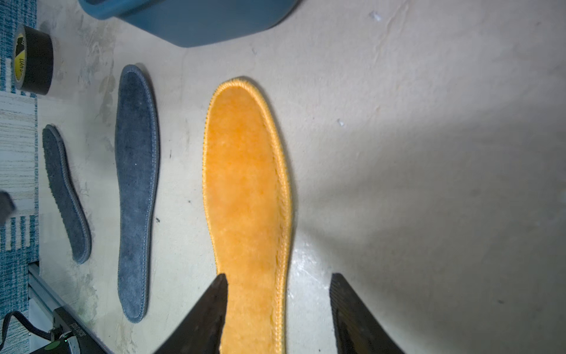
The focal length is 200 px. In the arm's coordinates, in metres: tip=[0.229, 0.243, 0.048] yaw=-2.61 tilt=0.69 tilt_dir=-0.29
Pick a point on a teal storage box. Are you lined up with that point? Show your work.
Teal storage box: pixel (189, 22)
Spot straight below the gripper: (309, 261)
Error right in the picture ≈ -0.072 m
Error up in the picture ≈ 0.147 m
Picture right, in the arm's axes = (cos(yaw), sin(yaw)) = (cos(-2.61), sin(-2.61)) = (-0.862, -0.507)
Picture up, in the arm's axes = (-sin(yaw), cos(yaw)) = (0.507, -0.862)
Move = error right × picture right + error up × picture up = -0.072 × (-0.862, -0.507) + 0.147 × (0.507, -0.862) = (0.137, -0.090) m
Goal = tip + move = (0.229, 0.243) + (0.137, -0.090) = (0.366, 0.153) m
Length of the move = √(0.137² + (-0.090)²) = 0.164 m
Lined up (within 0.02 m)? 0.164 ≥ 0.02, so no
